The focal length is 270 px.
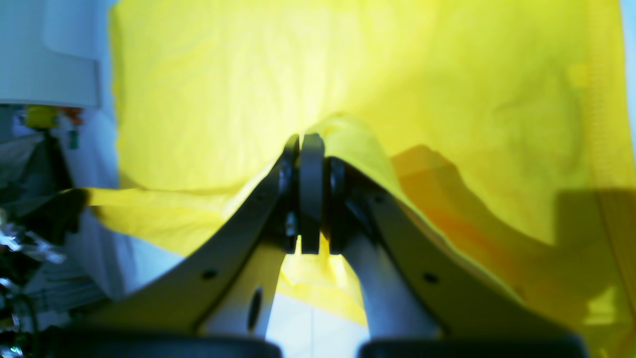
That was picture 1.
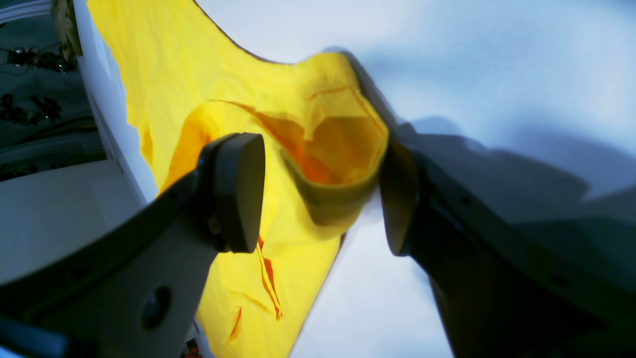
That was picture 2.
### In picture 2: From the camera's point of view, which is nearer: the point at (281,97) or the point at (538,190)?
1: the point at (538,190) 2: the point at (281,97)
1

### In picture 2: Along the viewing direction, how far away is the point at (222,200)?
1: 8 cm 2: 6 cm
1

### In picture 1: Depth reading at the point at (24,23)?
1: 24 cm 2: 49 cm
2

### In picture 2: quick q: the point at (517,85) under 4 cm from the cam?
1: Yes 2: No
2

